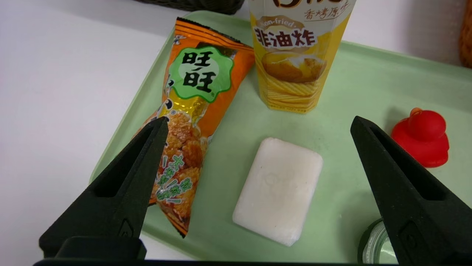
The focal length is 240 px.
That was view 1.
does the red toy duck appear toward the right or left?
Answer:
right
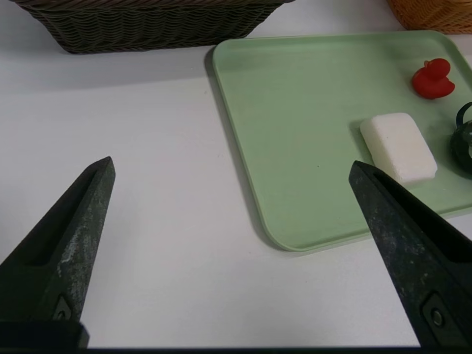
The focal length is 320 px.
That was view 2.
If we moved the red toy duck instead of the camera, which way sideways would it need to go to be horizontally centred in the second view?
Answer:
left
